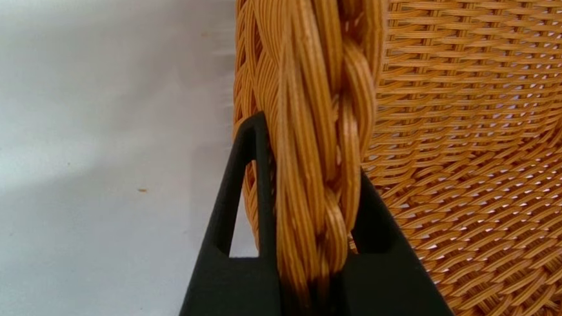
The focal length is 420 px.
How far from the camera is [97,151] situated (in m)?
0.144

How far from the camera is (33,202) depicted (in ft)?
0.453

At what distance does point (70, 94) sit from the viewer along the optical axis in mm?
133

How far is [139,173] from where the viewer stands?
0.510ft

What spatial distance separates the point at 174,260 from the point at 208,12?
0.338 feet

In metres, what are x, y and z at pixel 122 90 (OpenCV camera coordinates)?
(-0.055, -0.024, 0.142)

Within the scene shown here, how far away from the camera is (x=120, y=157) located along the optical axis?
150 millimetres

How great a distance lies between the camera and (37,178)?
0.447 feet

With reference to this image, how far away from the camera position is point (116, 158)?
149 mm

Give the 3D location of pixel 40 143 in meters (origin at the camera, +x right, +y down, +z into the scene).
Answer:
(-0.080, -0.005, 0.133)

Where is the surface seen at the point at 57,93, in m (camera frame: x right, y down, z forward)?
(-0.073, -0.021, 0.131)

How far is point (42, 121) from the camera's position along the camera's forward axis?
5.16 inches

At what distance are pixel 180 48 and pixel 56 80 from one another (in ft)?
0.142

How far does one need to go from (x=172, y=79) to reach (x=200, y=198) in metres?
0.052

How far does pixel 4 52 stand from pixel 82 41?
0.074 feet

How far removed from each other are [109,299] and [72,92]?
0.086 metres

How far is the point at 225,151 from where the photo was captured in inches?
6.83

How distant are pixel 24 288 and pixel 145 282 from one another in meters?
0.045
